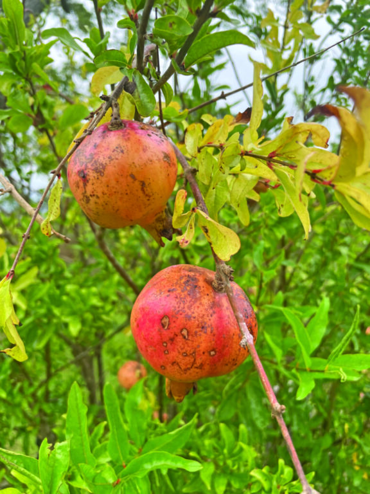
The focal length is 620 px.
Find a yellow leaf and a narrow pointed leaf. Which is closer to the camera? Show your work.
Yellow leaf: pixel (218, 237), depth ≈ 39.4 cm
Narrow pointed leaf: pixel (115, 427), depth ≈ 49.7 cm
Depths: 39.4 < 49.7
Closer to the camera: yellow leaf
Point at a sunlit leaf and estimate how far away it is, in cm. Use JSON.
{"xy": [295, 200], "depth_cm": 37.9}
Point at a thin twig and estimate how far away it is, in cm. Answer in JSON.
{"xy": [64, 161], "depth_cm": 41.4}
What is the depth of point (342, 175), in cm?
34.5
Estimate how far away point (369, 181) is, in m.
0.35
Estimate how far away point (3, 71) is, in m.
0.59
